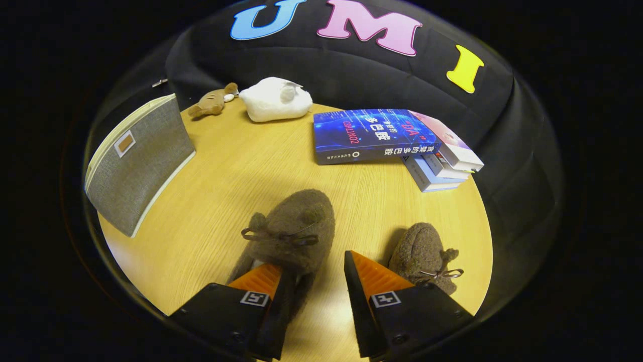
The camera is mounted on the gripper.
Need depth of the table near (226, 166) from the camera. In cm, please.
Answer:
27.4 centimetres
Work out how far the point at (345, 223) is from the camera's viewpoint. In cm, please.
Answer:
23.8 centimetres
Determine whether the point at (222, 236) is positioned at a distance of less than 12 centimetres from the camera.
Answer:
Nope
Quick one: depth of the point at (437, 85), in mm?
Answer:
395 millimetres
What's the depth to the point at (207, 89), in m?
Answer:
0.523 metres
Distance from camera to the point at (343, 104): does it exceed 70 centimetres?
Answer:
Nope
